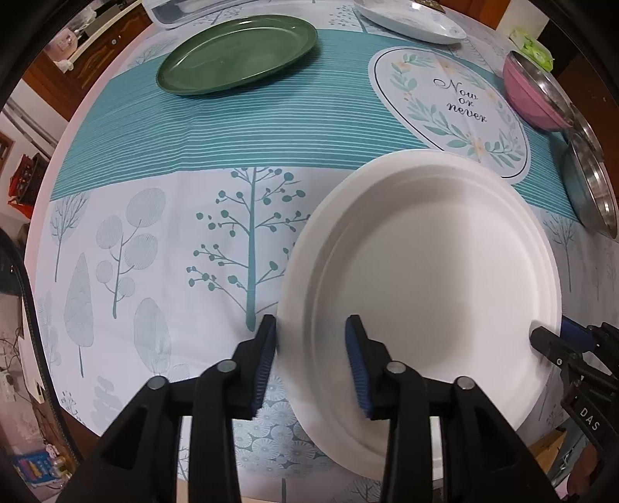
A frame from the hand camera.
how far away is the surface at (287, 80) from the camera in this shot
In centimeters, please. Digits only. 16.8
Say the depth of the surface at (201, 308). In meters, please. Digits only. 0.138
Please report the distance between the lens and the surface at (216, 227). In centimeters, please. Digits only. 14.6
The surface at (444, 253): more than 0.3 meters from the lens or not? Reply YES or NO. NO
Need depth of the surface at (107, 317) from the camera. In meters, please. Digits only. 0.137
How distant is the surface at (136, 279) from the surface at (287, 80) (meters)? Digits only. 0.208
